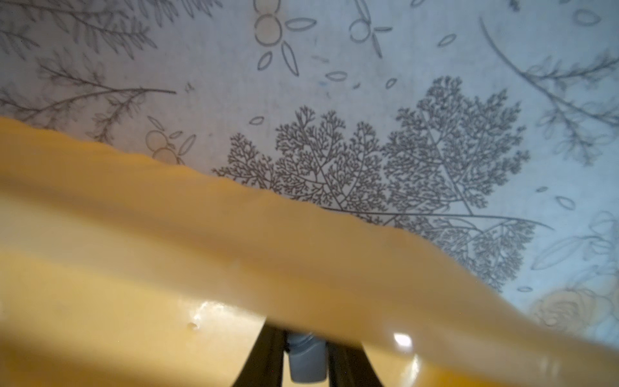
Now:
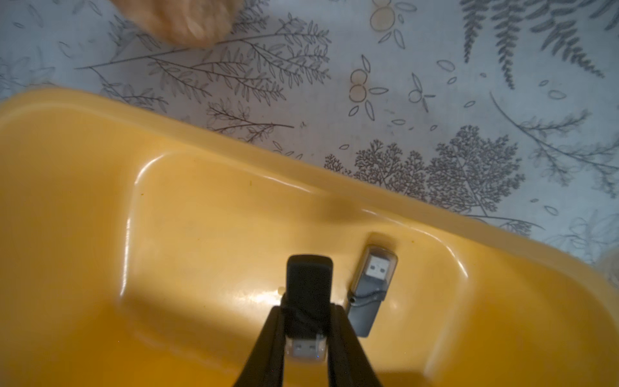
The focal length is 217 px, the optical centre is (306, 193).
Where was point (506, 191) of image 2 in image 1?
[500, 178]
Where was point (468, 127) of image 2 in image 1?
[445, 79]
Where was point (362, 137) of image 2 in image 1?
[283, 104]
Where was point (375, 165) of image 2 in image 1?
[306, 148]
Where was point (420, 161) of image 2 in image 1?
[372, 137]
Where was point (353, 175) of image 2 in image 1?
[275, 164]
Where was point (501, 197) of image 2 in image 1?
[493, 187]
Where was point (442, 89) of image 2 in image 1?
[403, 17]
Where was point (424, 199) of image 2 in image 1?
[381, 196]
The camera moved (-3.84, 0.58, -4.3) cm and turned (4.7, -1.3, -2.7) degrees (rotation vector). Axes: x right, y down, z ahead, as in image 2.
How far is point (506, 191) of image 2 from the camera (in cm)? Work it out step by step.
Match in image 1: (500, 178)
Lens distortion: small
Corrected for the turn = (500, 178) rotated by (-4.7, 1.3, 2.7) degrees = (509, 205)
Parallax in y = 205 - 191 = 14 px
Pixels from centre = 205 - 193 = 12 px
Depth = (focal length * move down - pixels from centre * move ahead) / parallax = (217 * 0.58 - 12 * (-4.3)) / 14 = (125.86 - (-51.6)) / 14 = 177.46 / 14 = 12.7 cm
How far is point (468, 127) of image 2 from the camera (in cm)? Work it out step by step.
Match in image 1: (445, 79)
Lens distortion: small, but non-square pixels can throw off triangulation
Depth by eye ~ 12.1 cm
